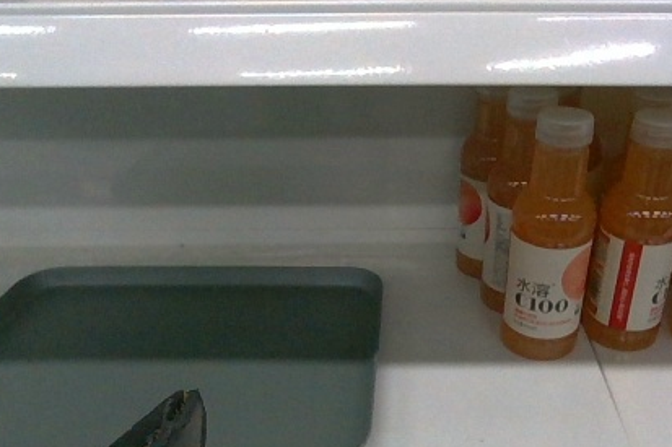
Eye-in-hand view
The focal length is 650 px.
### Please give the three-axis offset from the jaws to the shelf lip seen at (607, 20). Use m. No need to be exact. Tell me briefly.
0.07 metres to the right, 0.02 metres up and 0.21 metres forward in the hand's frame.

### Which direction and how far sideways to align the fingertips with the tray? Use m. No need to be exact. Tell me briefly.
It comes to 0.09 metres to the left.

### how far do the fingers have to go forward to get to the tray
Use m. No need to be exact. Tell me briefly.
0.27 metres.

